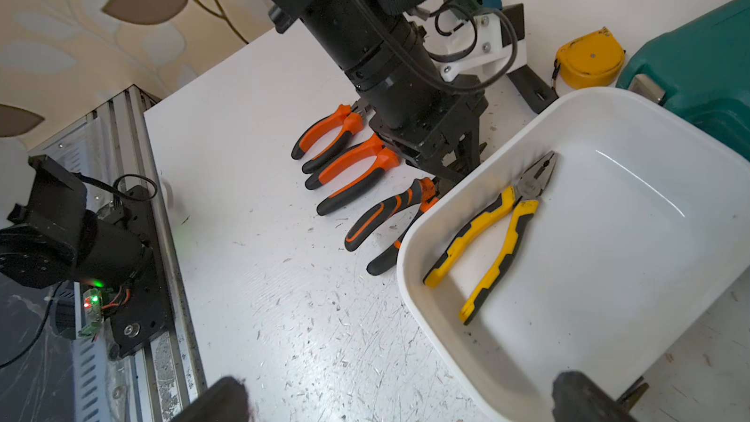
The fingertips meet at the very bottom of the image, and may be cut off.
Operator: Would you say the white storage box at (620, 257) is left or right of the gripper?
Robot: Right.
Operator: How far does the hand have to reach forward to get level with the white storage box?
Robot: 16.6 centimeters.
